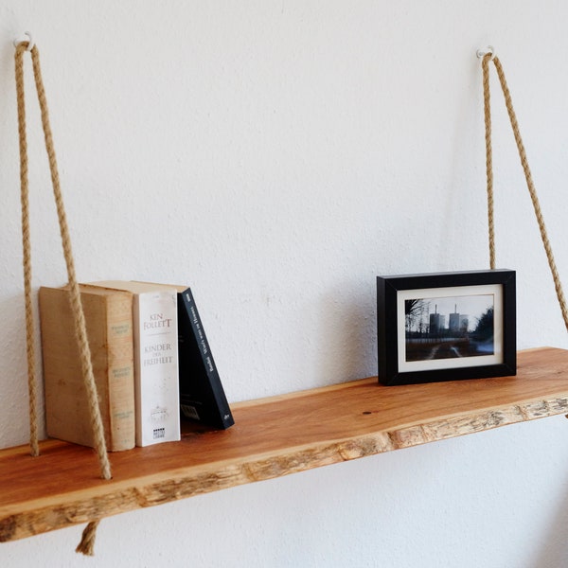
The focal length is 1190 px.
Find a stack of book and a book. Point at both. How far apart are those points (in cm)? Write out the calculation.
Stack of book: pixel (130, 363), depth ≈ 154.9 cm
Book: pixel (103, 363), depth ≈ 153.4 cm
Offset in the image plane ≈ 3.2 cm
Depth offset = 154.9 - 153.4 = 1.5 cm
Total distance = sqrt(offset in the image plane^2 + depth offset^2) = sqrt(3.2^2 + 1.5^2) = 3.5 cm
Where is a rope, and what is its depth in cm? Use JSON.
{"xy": [72, 276], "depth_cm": 147.3}
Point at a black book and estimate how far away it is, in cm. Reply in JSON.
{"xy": [199, 369], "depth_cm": 160.3}
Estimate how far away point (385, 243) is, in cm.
195.5
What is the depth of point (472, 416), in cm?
171.2
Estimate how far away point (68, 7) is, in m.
1.60
